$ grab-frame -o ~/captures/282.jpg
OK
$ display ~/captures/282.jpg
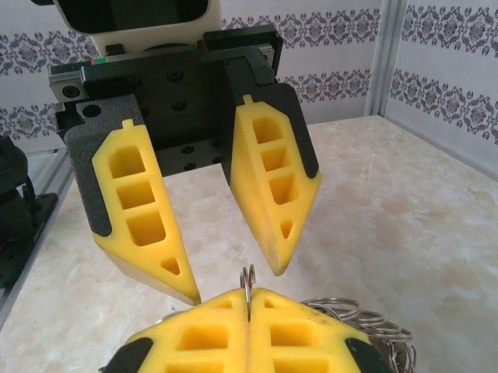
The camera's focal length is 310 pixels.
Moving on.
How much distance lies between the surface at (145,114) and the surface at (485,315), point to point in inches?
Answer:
About 14.3 inches.
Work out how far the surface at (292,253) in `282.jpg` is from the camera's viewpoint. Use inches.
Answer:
Looks like 4.3 inches.
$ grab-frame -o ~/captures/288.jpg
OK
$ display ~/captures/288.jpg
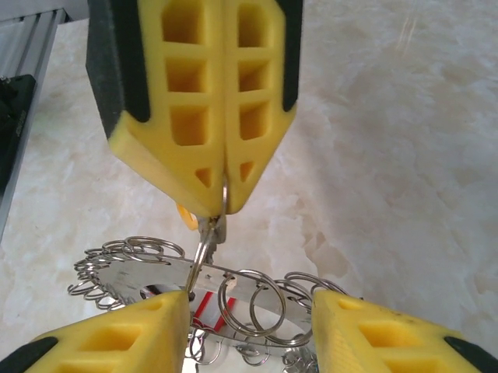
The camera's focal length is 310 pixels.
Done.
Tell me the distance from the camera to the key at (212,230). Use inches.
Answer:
Its depth is about 3.7 inches.
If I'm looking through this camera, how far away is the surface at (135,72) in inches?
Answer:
It's roughly 2.6 inches from the lens.
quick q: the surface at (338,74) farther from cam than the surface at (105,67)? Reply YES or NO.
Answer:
YES
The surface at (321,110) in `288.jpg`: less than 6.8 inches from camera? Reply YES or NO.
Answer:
NO
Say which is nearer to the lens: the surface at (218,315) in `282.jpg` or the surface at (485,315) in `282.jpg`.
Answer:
The surface at (218,315) in `282.jpg`, by the look of it.
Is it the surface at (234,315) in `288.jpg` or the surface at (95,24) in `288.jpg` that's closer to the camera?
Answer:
The surface at (95,24) in `288.jpg` is the nearer one.
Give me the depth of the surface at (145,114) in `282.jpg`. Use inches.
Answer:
Close to 5.1 inches.
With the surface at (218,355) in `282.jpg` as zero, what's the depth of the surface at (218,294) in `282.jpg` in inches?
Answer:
by 11.1 inches
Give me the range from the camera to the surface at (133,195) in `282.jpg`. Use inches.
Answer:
Roughly 4.1 inches.
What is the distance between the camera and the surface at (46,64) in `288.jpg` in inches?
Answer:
Somewhere near 17.8 inches.
